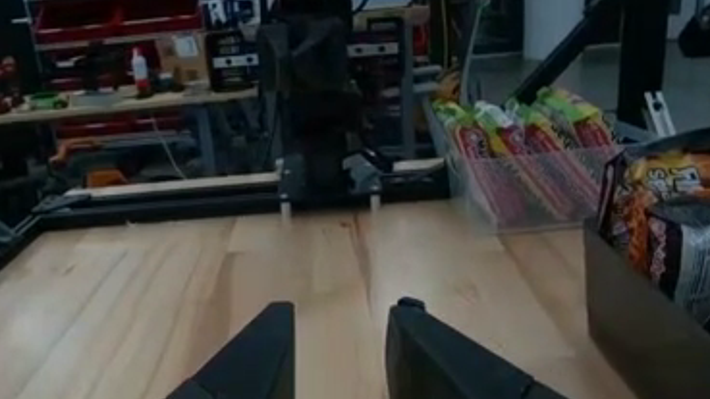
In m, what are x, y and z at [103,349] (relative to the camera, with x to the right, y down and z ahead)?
(-0.200, 0.120, 0.474)

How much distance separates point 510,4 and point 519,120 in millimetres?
4865

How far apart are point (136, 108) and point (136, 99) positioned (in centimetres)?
12.8

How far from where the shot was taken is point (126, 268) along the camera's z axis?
62.8cm

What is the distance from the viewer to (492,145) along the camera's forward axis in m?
0.63

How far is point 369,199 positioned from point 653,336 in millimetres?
442

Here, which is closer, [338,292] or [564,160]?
[338,292]

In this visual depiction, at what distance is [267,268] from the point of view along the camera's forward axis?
608mm

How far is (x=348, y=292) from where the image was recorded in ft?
1.81

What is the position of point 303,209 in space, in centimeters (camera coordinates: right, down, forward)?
(-6.5, 1.2, 76.6)

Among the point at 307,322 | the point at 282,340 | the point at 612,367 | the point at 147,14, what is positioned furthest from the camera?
the point at 147,14

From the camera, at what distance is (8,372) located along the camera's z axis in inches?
17.45

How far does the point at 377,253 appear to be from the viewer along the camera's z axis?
62.8 centimetres

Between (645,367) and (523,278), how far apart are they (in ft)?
0.62

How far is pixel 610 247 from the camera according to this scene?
400 millimetres

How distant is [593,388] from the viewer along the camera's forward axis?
0.40m

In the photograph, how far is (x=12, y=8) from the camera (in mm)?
3615

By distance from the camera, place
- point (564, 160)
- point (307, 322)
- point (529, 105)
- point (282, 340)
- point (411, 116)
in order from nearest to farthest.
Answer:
point (282, 340), point (307, 322), point (564, 160), point (529, 105), point (411, 116)

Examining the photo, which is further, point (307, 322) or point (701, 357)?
point (307, 322)

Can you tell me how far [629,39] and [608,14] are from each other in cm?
3.8

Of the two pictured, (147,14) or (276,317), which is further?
(147,14)

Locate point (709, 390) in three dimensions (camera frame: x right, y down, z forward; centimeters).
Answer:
(17.0, 9.3, 31.3)

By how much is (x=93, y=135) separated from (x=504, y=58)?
339.7 centimetres
